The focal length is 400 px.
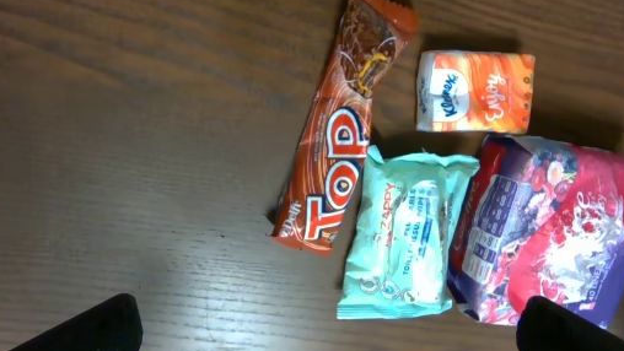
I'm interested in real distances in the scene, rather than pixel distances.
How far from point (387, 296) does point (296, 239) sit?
0.077 meters

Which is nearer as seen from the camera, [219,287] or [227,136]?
[227,136]

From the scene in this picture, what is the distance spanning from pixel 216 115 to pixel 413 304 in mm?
189

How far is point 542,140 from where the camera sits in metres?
0.258

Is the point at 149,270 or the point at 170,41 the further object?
the point at 149,270

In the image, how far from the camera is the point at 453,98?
24.8 centimetres

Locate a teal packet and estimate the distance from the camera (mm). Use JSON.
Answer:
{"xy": [408, 235], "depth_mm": 260}

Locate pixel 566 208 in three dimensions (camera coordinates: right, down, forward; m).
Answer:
(0.162, 0.021, 0.246)

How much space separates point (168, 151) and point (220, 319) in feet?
0.420

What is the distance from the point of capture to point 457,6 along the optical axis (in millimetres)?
265

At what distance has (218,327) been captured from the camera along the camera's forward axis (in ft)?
0.963

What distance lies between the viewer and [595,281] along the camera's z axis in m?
0.264

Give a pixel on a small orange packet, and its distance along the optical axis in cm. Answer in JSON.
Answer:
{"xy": [475, 91], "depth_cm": 24.8}

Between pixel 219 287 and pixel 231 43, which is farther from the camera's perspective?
pixel 219 287

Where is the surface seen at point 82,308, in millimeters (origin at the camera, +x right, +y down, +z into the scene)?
(-155, 90, 273)

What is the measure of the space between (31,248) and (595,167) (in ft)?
1.195

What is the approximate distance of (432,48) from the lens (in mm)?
269

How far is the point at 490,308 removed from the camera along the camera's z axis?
0.261 meters

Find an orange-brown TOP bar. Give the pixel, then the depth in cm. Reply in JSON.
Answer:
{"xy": [334, 141], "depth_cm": 25.3}

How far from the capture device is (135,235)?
0.267m

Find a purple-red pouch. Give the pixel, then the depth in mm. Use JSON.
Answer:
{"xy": [558, 231], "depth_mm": 249}
